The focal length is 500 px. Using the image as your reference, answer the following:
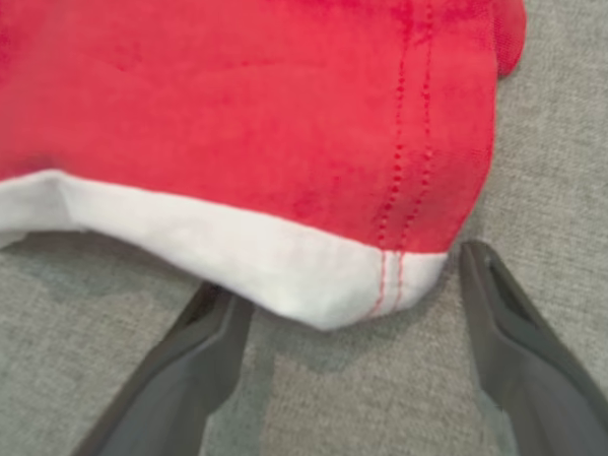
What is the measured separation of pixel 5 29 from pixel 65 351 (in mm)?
73

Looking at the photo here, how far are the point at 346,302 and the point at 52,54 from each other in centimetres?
7.2

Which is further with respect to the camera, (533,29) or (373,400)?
(533,29)

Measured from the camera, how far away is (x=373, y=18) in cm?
10.2

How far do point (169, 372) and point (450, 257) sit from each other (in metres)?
0.06

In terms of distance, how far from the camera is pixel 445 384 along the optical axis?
9.7 centimetres

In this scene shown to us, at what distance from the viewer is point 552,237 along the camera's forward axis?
0.10 metres

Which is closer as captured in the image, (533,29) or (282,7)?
(282,7)

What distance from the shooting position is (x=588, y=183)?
10.9 cm

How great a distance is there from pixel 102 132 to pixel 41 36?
35mm

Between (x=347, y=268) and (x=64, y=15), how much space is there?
0.08 meters

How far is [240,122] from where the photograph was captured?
0.09 metres

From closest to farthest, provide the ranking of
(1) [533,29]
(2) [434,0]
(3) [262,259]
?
(3) [262,259] → (2) [434,0] → (1) [533,29]

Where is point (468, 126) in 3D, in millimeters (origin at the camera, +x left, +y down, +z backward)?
(-30, -18, -89)

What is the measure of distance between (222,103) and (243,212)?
0.87 inches

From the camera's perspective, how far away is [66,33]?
0.10 meters

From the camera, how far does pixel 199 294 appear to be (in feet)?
0.31

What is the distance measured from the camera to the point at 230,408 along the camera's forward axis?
104 millimetres

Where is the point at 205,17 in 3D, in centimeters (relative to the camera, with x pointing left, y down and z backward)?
(1.9, -4.1, -9.9)

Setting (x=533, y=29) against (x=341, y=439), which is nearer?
(x=341, y=439)

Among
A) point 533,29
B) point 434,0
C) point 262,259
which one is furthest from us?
point 533,29

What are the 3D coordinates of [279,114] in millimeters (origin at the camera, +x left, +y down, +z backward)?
(4, -20, -87)

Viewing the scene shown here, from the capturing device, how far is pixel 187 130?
0.09 metres
